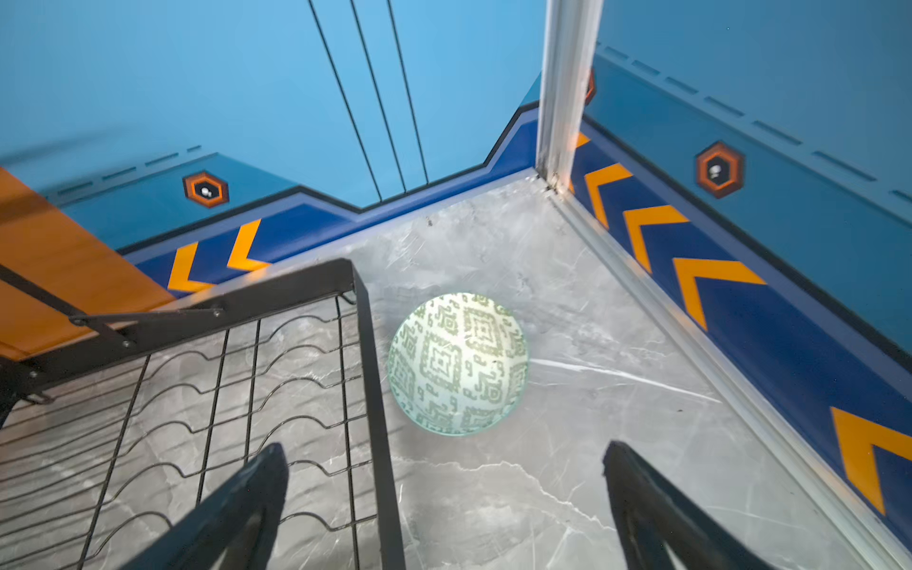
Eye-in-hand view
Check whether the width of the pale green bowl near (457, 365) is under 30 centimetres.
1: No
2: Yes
2
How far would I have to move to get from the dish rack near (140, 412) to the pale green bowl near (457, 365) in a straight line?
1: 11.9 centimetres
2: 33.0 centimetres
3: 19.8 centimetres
2
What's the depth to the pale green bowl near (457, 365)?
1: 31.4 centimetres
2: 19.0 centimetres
1
